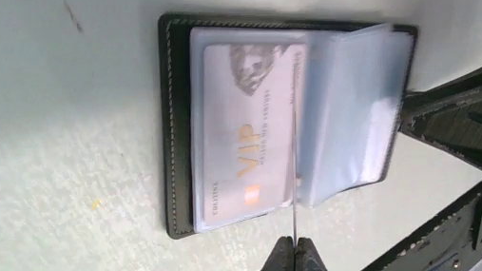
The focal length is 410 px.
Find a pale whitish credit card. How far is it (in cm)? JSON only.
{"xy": [254, 71], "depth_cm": 18.4}
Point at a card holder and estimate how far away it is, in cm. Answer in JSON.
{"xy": [175, 24], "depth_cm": 16.0}
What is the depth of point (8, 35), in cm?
13.2
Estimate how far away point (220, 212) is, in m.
0.205
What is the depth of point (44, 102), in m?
0.146
